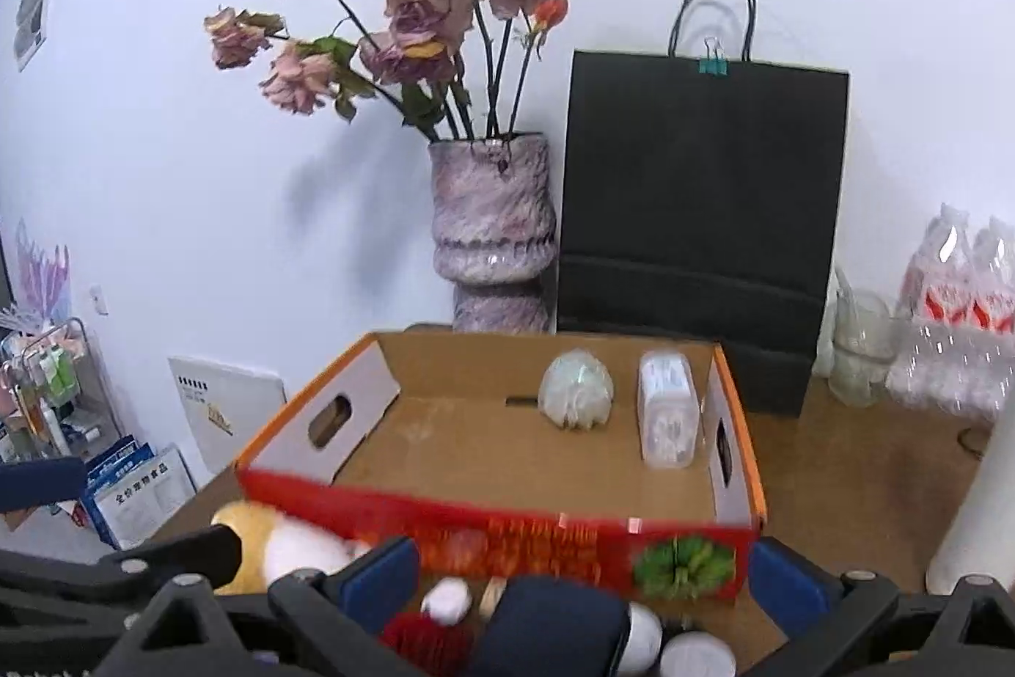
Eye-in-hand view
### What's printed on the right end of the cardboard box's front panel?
a green leafy design

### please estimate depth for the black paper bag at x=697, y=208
17.3 inches.

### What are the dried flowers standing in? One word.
Vase

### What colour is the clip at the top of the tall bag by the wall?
teal

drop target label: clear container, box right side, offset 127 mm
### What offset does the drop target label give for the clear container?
127 mm

